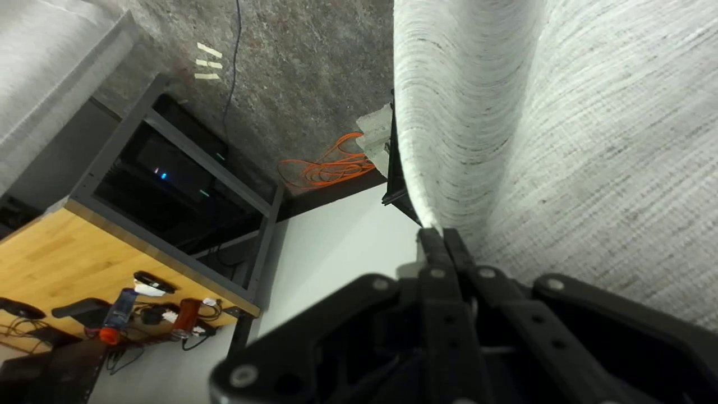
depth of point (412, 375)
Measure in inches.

3 inches

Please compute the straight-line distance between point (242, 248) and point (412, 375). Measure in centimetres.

267 centimetres

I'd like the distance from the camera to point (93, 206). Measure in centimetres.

164 centimetres

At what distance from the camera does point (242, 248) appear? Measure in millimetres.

2629 millimetres

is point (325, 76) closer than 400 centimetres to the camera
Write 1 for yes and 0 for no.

1

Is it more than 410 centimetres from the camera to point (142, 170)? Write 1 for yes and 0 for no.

0

